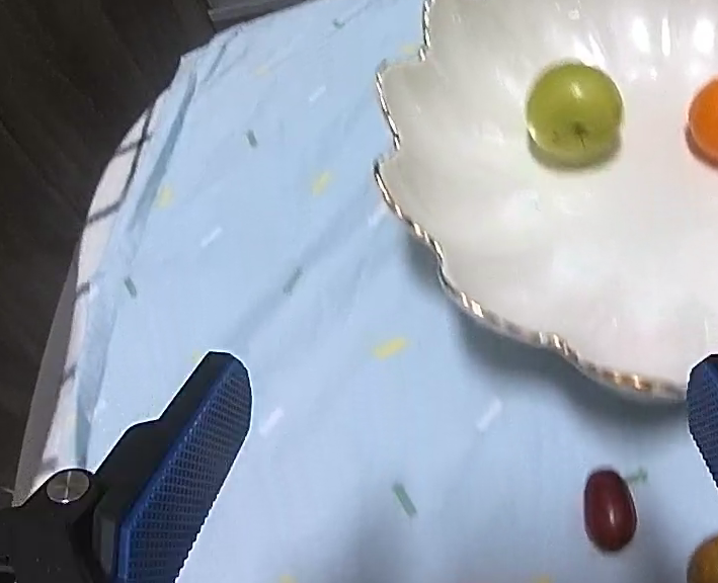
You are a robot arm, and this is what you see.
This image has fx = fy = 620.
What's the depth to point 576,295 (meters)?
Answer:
0.260
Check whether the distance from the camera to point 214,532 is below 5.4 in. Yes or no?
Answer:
no
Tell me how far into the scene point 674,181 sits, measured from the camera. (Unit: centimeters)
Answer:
27.6
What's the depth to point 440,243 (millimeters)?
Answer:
238
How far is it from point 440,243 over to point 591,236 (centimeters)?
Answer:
8.6
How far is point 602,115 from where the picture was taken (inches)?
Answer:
10.5
